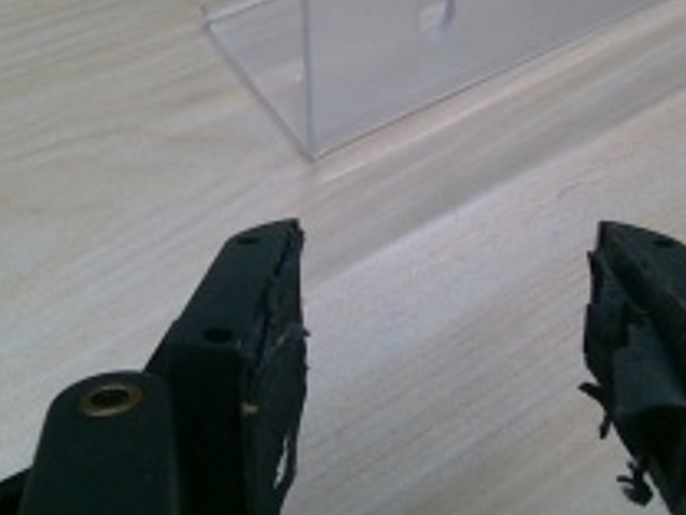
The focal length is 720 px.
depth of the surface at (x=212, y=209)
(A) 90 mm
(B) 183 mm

B

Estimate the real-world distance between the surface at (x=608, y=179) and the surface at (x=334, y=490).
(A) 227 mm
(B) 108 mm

B

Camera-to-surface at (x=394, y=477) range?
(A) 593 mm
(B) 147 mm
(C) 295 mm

B

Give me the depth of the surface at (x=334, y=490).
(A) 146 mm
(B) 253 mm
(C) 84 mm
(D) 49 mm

A

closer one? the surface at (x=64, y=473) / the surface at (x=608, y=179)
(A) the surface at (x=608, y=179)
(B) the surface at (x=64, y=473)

B

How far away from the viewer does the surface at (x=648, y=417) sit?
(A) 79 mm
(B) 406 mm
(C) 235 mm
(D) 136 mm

A

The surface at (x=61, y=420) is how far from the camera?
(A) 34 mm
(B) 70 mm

B

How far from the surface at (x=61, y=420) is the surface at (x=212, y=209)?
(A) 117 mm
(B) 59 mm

A

